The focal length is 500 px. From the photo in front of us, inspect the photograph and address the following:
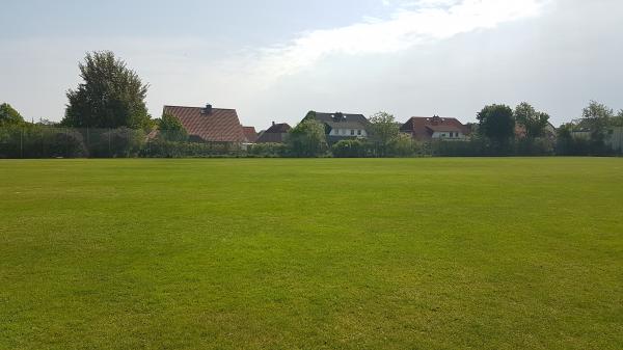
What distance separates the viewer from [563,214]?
11094 millimetres

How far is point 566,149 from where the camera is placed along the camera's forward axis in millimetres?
68375

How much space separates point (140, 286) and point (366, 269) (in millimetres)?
2779

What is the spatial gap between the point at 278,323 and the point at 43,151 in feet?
154

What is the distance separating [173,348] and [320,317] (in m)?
1.41

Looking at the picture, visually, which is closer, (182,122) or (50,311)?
(50,311)

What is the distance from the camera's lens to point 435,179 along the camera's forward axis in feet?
70.4

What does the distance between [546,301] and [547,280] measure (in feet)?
2.68

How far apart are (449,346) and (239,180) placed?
1682 cm

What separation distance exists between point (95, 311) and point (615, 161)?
157ft

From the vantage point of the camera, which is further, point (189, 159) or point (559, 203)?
point (189, 159)

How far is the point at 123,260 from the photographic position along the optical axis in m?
6.86

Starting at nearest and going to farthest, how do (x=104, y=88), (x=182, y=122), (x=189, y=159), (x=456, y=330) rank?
1. (x=456, y=330)
2. (x=189, y=159)
3. (x=104, y=88)
4. (x=182, y=122)

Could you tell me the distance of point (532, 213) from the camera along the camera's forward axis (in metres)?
11.2

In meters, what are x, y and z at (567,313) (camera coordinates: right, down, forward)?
(2.58, 1.39, 5.00)

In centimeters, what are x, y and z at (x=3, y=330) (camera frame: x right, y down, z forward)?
(-277, 140, 446)

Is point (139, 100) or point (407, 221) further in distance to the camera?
point (139, 100)

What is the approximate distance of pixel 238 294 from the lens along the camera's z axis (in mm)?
5473

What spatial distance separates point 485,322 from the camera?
477cm

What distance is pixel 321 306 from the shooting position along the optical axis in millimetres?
5102

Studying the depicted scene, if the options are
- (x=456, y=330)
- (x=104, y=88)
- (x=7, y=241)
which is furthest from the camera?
(x=104, y=88)

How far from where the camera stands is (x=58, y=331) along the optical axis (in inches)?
176

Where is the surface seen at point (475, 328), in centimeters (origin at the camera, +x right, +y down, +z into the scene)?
(153, 143, 463)
